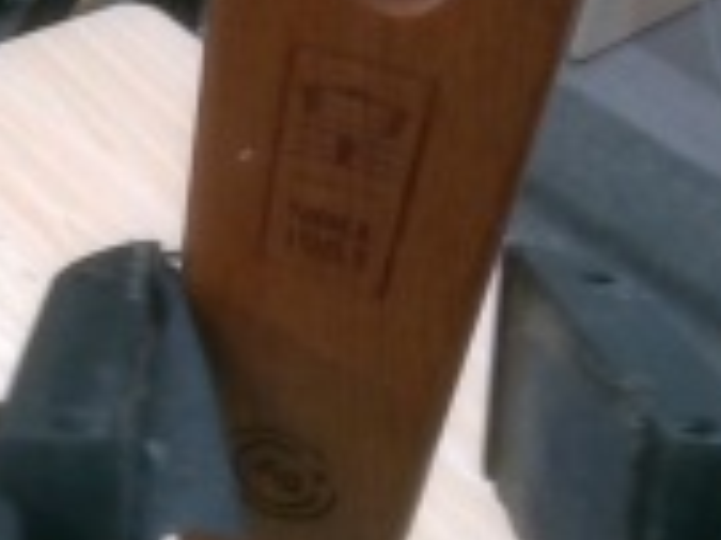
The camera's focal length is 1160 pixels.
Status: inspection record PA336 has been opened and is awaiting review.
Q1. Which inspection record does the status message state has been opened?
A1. The inspection record that has been opened is PA336.

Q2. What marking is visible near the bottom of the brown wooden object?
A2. A dark circular stamp

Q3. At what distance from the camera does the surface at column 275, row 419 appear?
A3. About 10 cm.

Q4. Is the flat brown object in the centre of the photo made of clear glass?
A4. No, it appears to be made of wood.

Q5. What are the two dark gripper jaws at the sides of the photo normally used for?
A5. They are normally used for grasping and holding objects.

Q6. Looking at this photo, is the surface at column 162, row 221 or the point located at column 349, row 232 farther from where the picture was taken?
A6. The surface at column 162, row 221.

